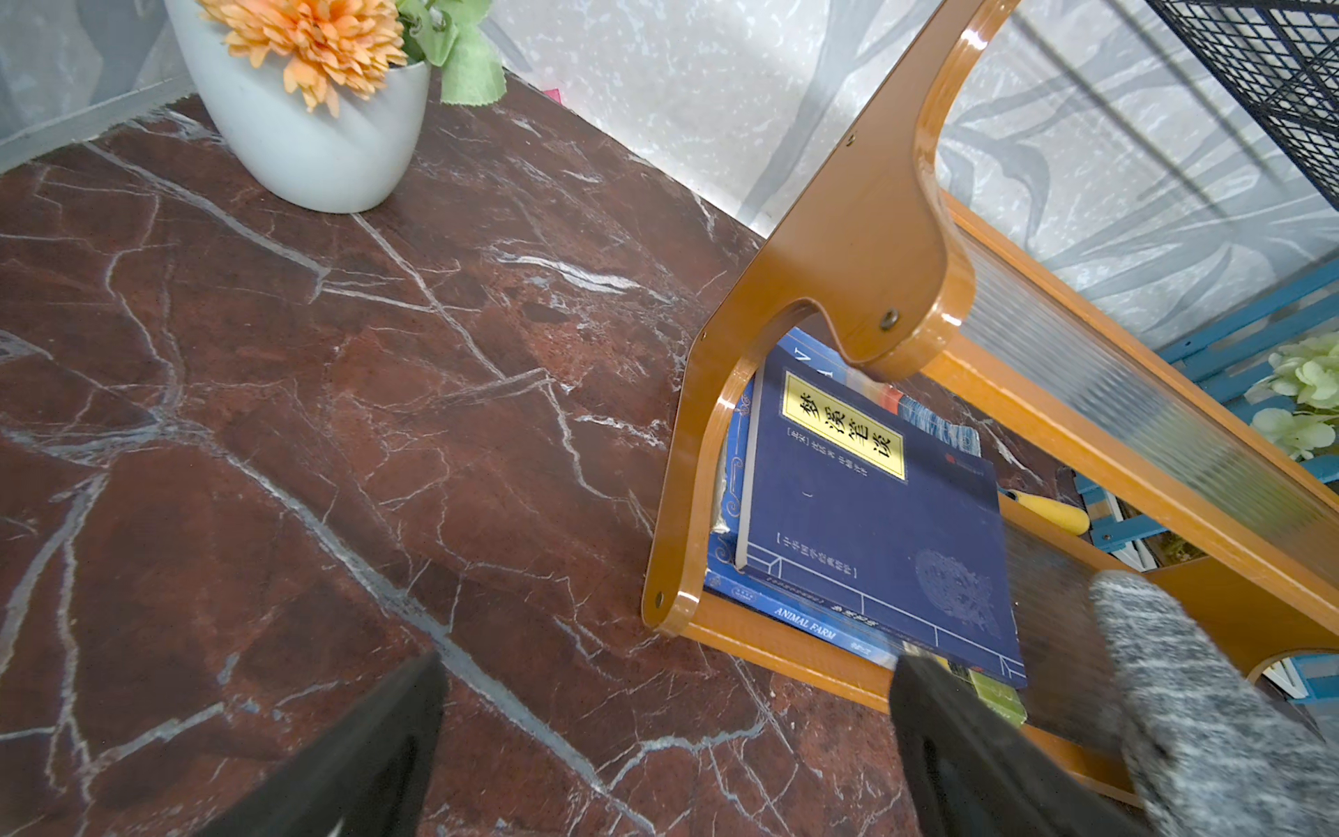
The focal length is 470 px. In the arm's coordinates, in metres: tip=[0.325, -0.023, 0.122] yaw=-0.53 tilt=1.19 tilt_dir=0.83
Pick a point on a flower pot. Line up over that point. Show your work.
Flower pot: at (332, 164)
Going straight down, the gripper lands at: (528, 740)
Offset right in the picture ≈ -0.141 m
Offset up in the picture ≈ 0.206 m
Picture right, in the arm's axes = (cos(yaw), sin(yaw)) = (cos(-0.53), sin(-0.53)) = (0.863, -0.506)
Picture up, in the arm's axes = (-sin(yaw), cos(yaw)) = (0.506, 0.863)
Move = offset right × picture right + offset up × picture up = -0.141 × (0.863, -0.506) + 0.206 × (0.506, 0.863) = (-0.017, 0.249) m
New position = tip + move = (0.325, -0.023) + (-0.017, 0.249) = (0.308, 0.226) m
Distance to move = √((-0.017)² + 0.249²) = 0.250 m
Lined up before the move (within 0.02 m)? 0.250 ≥ 0.02, so no
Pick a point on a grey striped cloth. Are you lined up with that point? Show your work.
Grey striped cloth: at (1220, 730)
Going straight down, the gripper lands at: (528, 740)
Offset right in the picture ≈ 0.316 m
Offset up in the picture ≈ 0.009 m
Picture right, in the arm's axes = (cos(yaw), sin(yaw)) = (cos(-0.53), sin(-0.53)) = (0.863, -0.506)
Picture up, in the arm's axes = (-sin(yaw), cos(yaw)) = (0.506, 0.863)
Move = offset right × picture right + offset up × picture up = 0.316 × (0.863, -0.506) + 0.009 × (0.506, 0.863) = (0.277, -0.152) m
New position = tip + move = (0.325, -0.023) + (0.277, -0.152) = (0.602, -0.175) m
Distance to move = √(0.277² + (-0.152)²) = 0.316 m
Lined up (within 0.02 m)? 0.316 ≥ 0.02, so no
